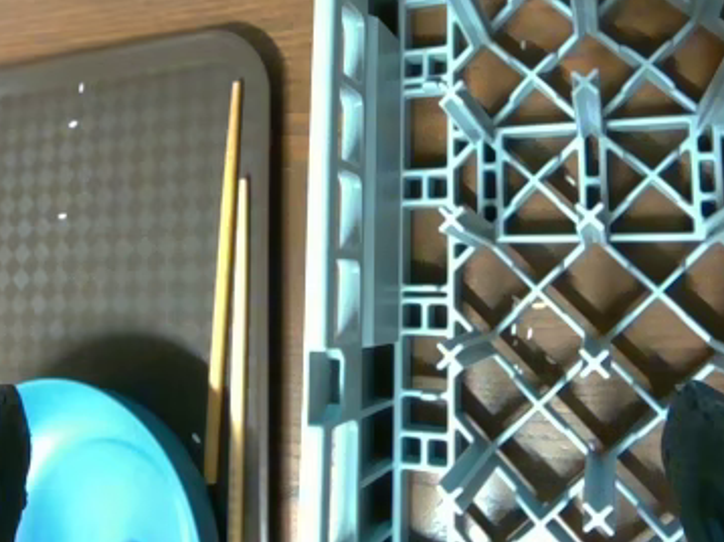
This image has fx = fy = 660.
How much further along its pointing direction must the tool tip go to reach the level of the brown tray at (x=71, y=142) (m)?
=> 0.357 m along the approach axis.
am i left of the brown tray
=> nope
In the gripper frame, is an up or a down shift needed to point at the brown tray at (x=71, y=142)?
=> Go down.
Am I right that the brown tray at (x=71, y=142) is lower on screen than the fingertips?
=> Nope.
